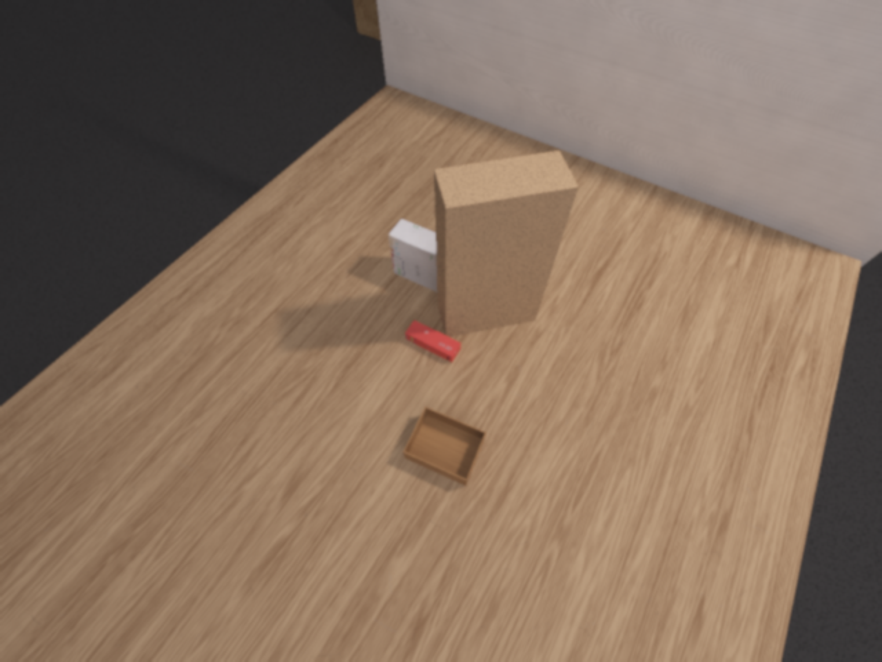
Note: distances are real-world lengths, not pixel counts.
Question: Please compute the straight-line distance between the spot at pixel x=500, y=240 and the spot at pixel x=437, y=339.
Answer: 0.19 metres

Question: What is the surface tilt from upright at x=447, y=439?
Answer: 90 degrees

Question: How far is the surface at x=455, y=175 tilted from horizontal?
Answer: 0 degrees

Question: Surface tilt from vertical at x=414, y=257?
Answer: 0 degrees

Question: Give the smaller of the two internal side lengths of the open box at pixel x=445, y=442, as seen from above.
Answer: 0.06 metres

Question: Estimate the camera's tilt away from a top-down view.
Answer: 31 degrees

